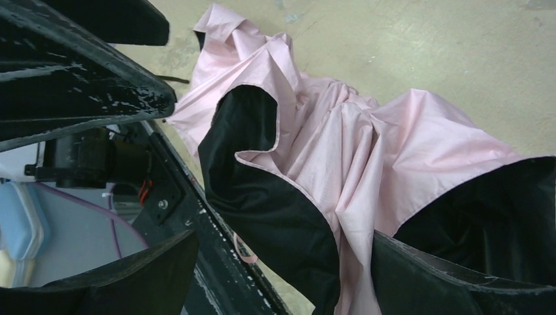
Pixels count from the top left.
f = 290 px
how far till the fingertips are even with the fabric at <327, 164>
21 millimeters
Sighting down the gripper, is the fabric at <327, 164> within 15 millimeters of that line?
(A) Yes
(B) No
(B) No
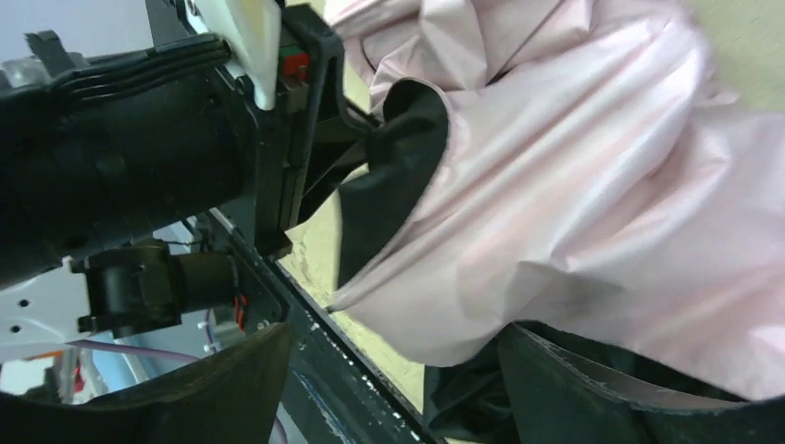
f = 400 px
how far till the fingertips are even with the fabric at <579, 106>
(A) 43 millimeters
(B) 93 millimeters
(A) 43 millimeters
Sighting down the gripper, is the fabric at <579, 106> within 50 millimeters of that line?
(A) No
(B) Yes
(A) No
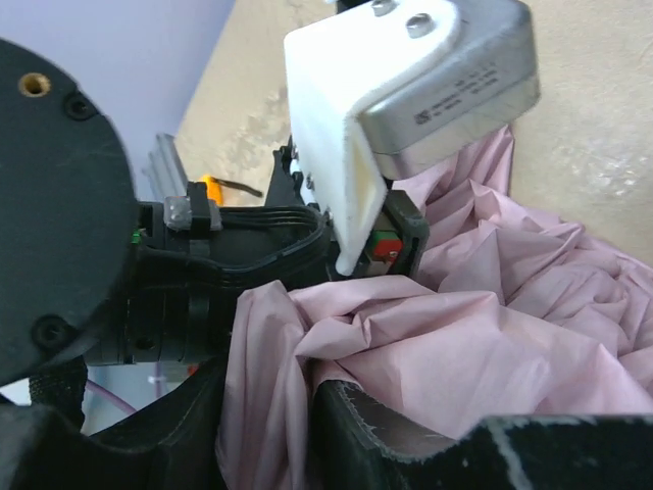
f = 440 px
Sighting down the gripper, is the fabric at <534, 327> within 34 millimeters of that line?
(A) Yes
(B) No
(B) No
